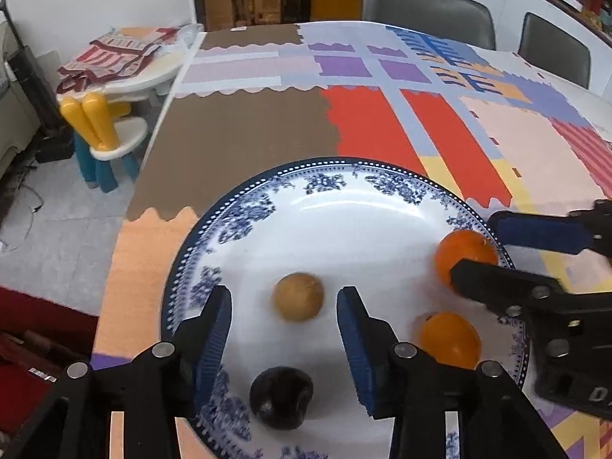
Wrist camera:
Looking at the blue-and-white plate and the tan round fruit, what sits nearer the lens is the tan round fruit.
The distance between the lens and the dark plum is 10.9 cm.
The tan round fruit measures 2.6 cm across.
